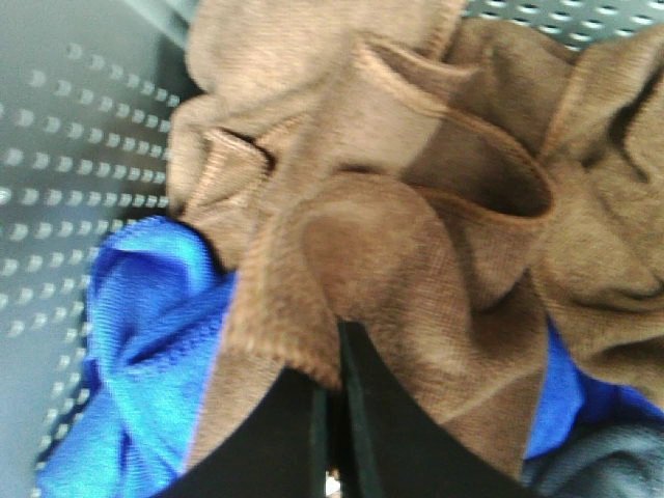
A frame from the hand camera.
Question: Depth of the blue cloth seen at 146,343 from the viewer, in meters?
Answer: Roughly 0.172 meters.

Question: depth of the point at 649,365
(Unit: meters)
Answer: Roughly 0.165 meters.

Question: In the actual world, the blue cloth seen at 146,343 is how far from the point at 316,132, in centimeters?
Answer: Roughly 9.1 centimeters.

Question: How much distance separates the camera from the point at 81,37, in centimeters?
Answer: Roughly 14.0 centimeters.

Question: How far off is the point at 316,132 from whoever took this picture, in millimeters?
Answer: Roughly 149 millimeters.

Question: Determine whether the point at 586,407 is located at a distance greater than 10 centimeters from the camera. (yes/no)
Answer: Yes.

